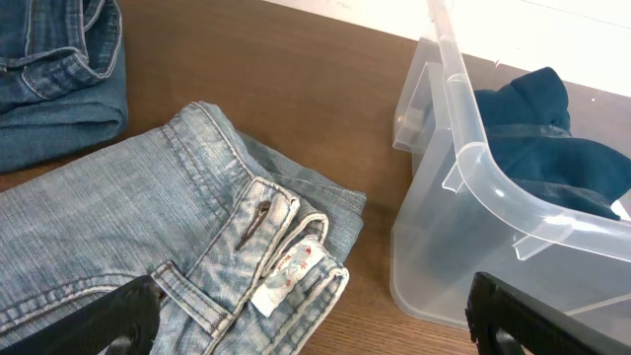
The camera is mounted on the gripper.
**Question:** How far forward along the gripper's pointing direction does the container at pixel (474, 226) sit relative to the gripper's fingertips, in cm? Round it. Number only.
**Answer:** 5

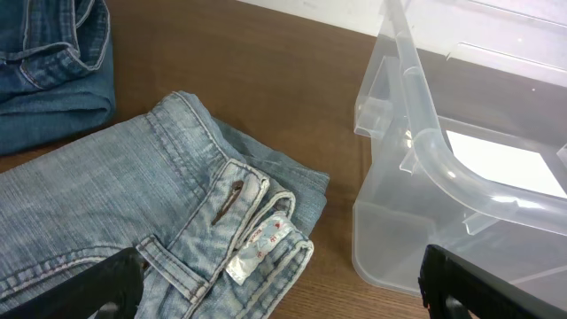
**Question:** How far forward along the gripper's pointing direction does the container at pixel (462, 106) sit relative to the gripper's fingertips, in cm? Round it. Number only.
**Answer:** 29

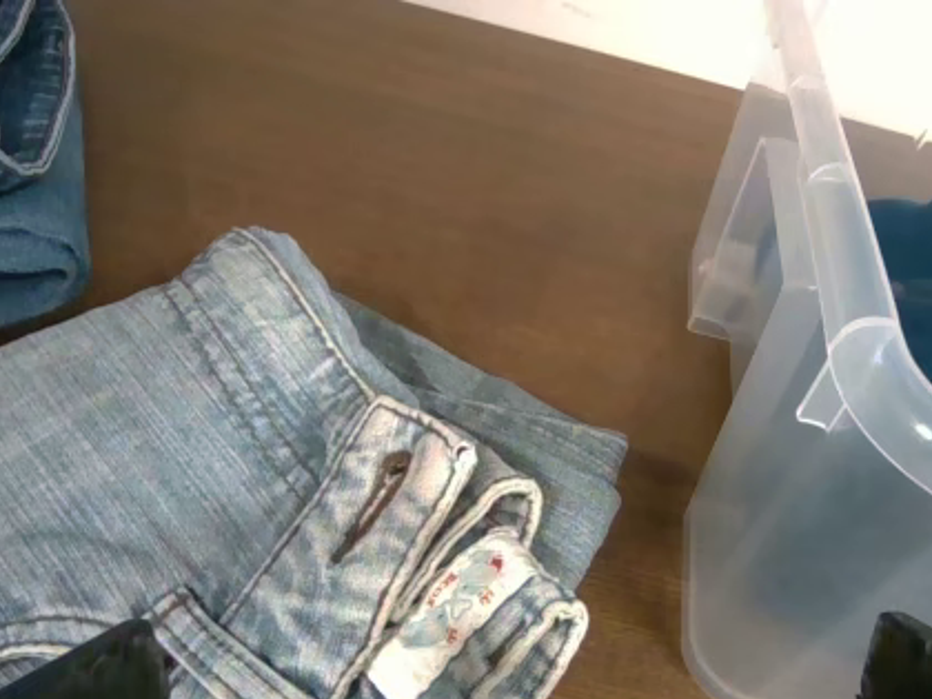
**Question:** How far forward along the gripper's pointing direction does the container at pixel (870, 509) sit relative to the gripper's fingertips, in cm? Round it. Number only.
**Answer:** 5

